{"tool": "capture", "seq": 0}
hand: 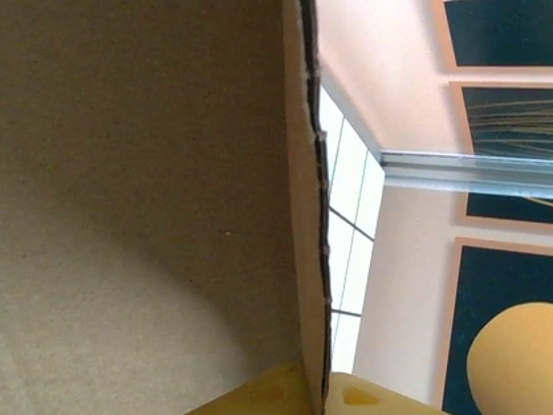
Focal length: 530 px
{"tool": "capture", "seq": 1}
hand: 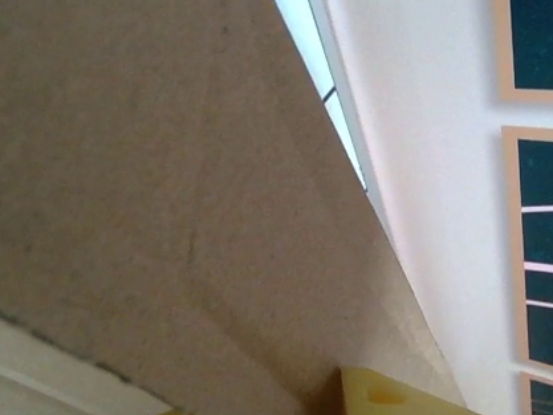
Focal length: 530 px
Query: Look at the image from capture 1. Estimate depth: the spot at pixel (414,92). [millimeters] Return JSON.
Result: {"answer_mm": 384}
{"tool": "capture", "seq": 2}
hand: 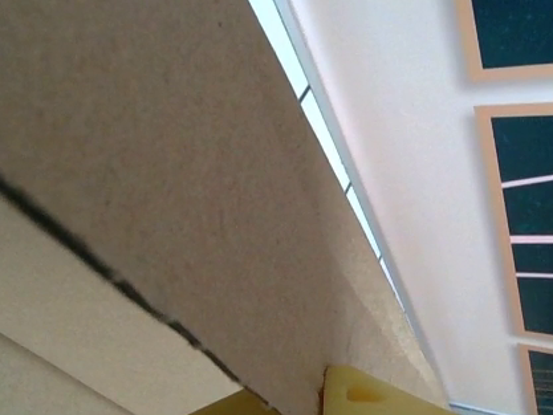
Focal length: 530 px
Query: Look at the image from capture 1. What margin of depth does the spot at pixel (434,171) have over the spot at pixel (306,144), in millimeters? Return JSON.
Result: {"answer_mm": 344}
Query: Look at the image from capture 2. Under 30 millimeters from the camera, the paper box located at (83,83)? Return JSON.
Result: {"answer": false}
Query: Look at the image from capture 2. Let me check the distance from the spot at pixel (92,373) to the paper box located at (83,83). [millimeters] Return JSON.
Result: {"answer_mm": 220}
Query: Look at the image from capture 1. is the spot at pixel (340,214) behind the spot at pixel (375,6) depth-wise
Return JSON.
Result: {"answer": false}
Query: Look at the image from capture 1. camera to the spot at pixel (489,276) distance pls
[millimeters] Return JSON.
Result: {"answer_mm": 492}
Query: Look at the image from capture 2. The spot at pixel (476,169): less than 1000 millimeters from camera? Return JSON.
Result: {"answer": true}
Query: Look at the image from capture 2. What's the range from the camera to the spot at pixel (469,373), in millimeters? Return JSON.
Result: {"answer_mm": 703}
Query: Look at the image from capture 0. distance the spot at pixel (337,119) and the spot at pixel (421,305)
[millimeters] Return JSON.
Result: {"answer_mm": 328}
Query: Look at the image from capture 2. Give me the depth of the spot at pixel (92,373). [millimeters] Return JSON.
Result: {"answer_mm": 241}
